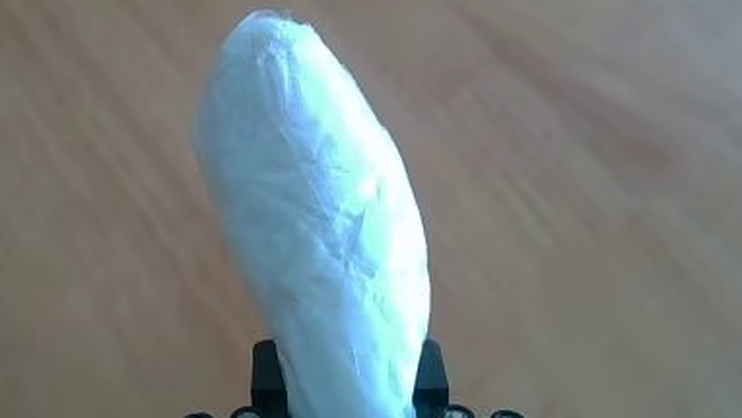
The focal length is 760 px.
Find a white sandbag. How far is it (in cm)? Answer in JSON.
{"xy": [302, 166], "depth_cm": 15.2}
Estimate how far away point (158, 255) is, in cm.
24.4
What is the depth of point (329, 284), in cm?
14.9
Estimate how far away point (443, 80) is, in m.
0.295
